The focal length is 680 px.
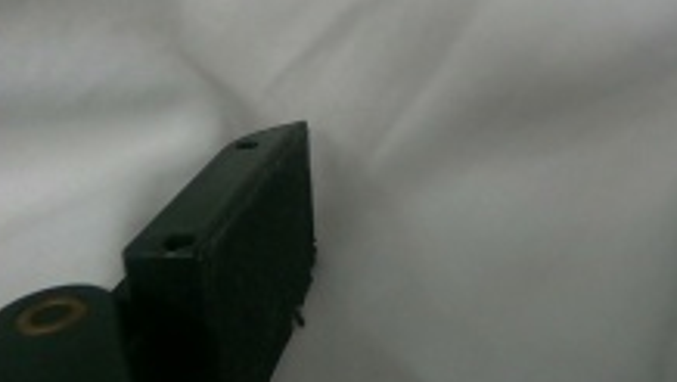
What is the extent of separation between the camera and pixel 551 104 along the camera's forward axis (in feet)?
0.419

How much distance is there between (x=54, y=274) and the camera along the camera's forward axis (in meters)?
0.135

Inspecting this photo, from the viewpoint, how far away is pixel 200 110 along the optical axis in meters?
0.139

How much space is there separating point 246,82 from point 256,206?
6.0 cm

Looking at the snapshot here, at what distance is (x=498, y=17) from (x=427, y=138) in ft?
0.093

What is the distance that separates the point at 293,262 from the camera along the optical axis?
98 millimetres

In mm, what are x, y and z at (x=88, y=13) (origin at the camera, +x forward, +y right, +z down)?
(146, -50, -36)

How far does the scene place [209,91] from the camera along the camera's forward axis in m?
0.140

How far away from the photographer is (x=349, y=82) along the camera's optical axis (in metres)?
0.135

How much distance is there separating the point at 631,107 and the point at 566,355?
50 millimetres

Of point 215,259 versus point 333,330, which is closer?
point 215,259

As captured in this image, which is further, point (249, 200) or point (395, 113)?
point (395, 113)

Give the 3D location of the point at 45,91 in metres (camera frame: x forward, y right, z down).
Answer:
(0.142, -0.056, -0.020)

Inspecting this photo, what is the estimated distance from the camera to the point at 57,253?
0.136 metres

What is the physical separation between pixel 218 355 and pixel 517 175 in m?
0.073

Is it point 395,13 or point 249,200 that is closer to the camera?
point 249,200

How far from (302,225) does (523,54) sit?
0.058 m

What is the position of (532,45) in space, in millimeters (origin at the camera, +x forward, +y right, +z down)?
(128, 38, -29)

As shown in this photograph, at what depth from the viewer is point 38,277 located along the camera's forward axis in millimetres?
135

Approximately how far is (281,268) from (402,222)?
0.140 ft

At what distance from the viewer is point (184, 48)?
14.2cm
